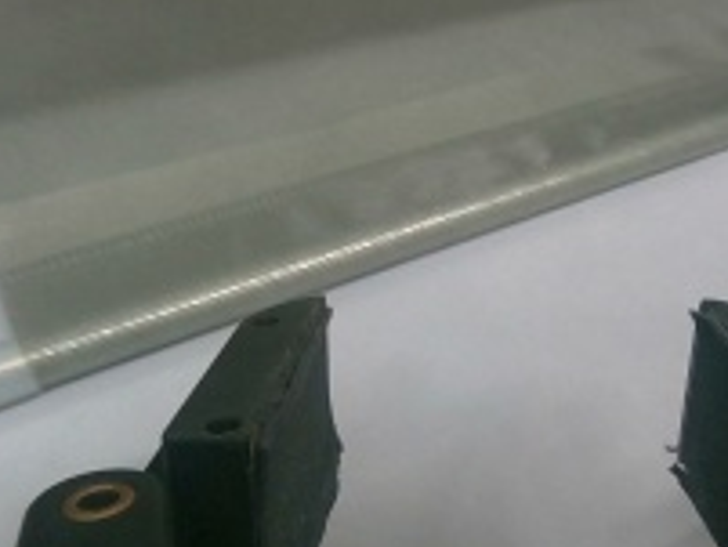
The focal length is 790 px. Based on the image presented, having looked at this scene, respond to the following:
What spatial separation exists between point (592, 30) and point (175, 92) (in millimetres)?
130

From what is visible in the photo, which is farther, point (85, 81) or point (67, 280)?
point (85, 81)

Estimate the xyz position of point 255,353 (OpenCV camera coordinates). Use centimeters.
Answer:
(-1.2, 0.9, 8.9)

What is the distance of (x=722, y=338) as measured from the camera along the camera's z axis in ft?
0.285

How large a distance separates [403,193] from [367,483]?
0.075 meters

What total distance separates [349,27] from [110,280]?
0.112 metres

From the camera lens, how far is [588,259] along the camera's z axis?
188 mm

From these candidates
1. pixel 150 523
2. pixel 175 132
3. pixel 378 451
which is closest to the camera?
pixel 150 523

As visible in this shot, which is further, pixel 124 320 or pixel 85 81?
pixel 85 81

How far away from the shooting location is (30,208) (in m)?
0.178

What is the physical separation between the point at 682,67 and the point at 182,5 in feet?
0.494

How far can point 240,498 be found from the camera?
71mm

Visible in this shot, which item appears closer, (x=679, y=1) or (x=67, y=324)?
(x=67, y=324)

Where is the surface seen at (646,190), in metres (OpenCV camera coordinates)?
(0.076, -0.022, 0.207)

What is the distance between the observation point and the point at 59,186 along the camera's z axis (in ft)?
0.599

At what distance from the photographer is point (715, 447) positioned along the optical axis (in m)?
0.088

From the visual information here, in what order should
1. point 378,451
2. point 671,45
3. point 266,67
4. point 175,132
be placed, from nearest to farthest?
point 378,451, point 175,132, point 266,67, point 671,45

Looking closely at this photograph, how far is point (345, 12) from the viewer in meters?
0.241

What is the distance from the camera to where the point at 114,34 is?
222 mm

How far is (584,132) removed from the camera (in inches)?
8.39

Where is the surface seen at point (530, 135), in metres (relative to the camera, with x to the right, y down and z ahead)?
(0.045, -0.037, 0.210)

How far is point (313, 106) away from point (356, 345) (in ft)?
0.243
